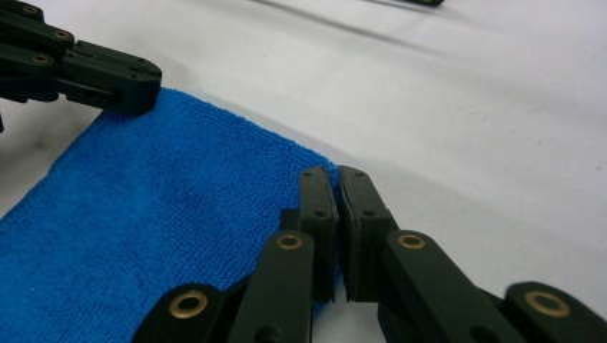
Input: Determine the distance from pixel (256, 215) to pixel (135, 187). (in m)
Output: 0.064 metres
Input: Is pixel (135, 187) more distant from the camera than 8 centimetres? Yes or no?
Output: yes
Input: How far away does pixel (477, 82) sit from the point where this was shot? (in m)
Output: 0.125 metres
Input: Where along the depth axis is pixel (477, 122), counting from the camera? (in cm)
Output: 11.8 centimetres
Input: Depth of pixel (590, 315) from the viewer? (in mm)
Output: 50 millimetres
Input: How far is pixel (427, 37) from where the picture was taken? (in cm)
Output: 14.3 centimetres
